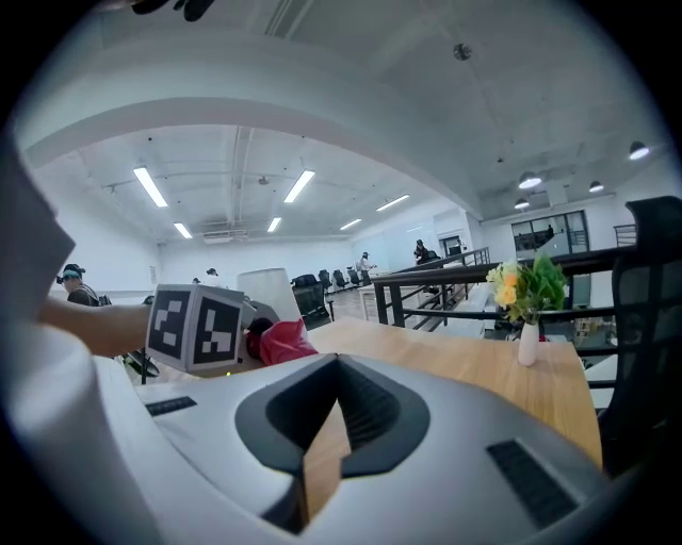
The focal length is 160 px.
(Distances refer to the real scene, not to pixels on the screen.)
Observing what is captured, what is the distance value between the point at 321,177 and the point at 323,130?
121.52 inches

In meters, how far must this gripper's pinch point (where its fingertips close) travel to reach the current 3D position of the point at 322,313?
2.170

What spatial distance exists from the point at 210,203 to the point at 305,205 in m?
2.801

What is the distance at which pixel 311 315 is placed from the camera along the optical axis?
84.80 inches

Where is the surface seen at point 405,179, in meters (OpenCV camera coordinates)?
(1.977, -2.818, 4.332)

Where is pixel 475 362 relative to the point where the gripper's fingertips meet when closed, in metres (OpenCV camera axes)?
(0.427, 0.229, 0.267)

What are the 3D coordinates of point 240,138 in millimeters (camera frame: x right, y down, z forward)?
(-1529, -2032, 1809)

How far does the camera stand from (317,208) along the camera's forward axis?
17.528ft

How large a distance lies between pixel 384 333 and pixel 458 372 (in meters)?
0.420

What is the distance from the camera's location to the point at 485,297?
2.563 metres

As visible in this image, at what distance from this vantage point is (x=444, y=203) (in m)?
4.125

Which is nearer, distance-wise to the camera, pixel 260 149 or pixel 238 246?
pixel 260 149

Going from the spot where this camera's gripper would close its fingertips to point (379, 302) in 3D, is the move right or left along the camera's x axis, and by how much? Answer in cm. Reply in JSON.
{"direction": "right", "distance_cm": 29.2}

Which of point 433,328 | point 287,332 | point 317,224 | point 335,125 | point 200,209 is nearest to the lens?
point 287,332

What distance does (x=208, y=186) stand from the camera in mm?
2641

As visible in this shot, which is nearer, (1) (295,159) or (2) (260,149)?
(2) (260,149)

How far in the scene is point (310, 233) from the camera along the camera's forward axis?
5877mm

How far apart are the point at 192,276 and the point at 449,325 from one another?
6489 mm

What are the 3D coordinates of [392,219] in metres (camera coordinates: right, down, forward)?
(1.835, -1.830, 5.386)

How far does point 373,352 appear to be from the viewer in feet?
1.993

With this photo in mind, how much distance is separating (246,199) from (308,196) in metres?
1.749

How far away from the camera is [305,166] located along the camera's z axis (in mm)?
3147

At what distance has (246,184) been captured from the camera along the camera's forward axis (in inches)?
124.63

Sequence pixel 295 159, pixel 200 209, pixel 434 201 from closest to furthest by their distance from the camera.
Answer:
pixel 295 159
pixel 200 209
pixel 434 201

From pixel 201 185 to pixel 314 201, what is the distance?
3.208 metres

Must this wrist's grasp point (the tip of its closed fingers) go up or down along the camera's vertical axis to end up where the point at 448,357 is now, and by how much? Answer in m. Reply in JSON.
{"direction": "down", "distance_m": 0.238}

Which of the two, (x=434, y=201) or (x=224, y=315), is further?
(x=434, y=201)
